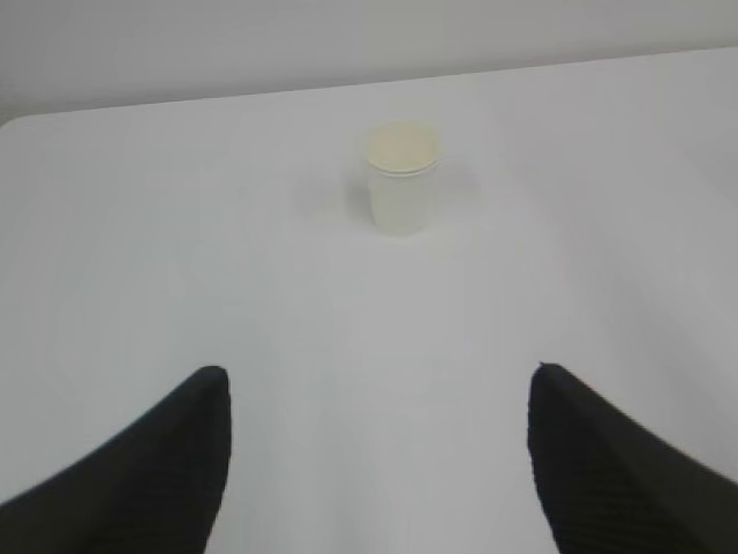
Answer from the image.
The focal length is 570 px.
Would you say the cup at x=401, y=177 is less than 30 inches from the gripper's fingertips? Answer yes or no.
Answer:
yes
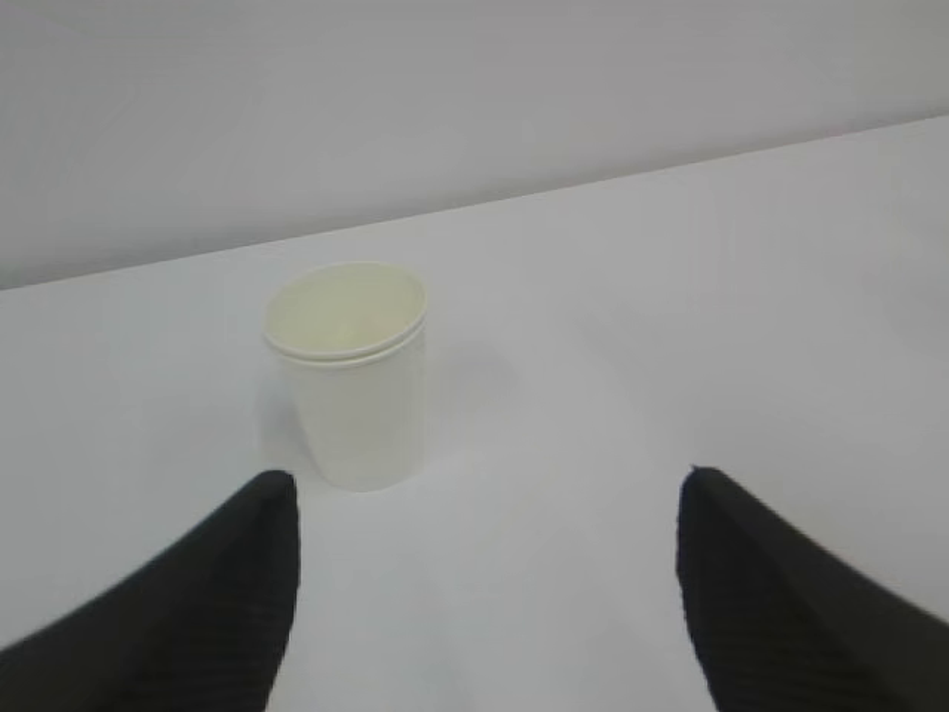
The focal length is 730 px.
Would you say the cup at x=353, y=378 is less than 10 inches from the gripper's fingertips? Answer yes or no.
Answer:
yes
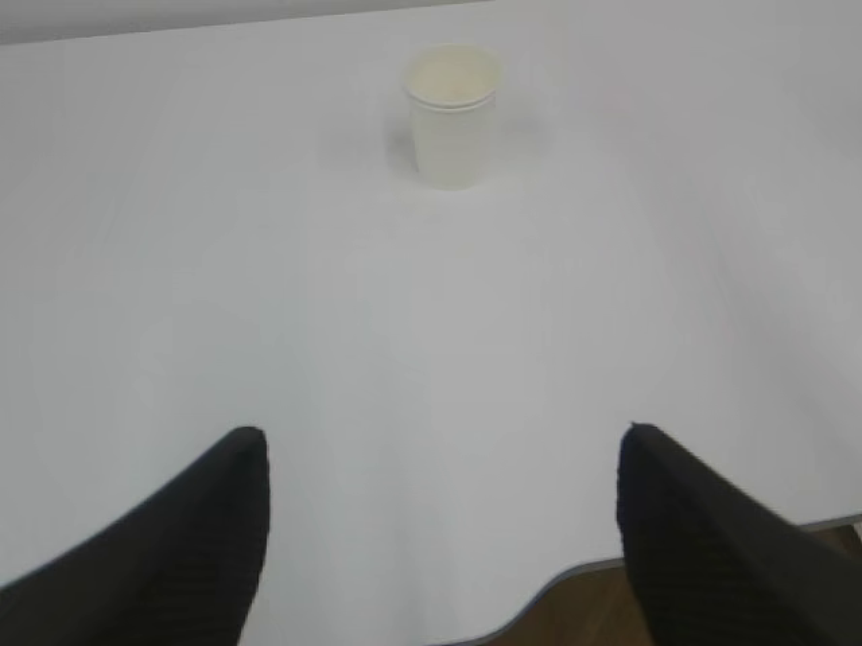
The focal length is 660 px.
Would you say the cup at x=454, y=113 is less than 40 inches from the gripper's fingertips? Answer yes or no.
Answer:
yes
